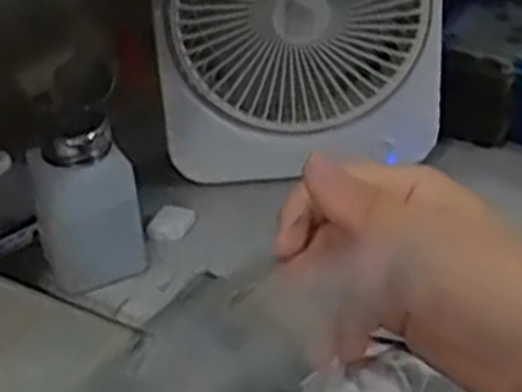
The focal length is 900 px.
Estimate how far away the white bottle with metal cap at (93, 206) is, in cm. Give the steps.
Endpoints: (72, 136), (103, 287)
Real size: about 9.0 cm
Size in pixels = sqrt((103 - 72)^2 + (287 - 136)^2) = 154 px
Distance = focal length * real size / size in pixels = 900 * 9.0 / 154 = 52.6 cm
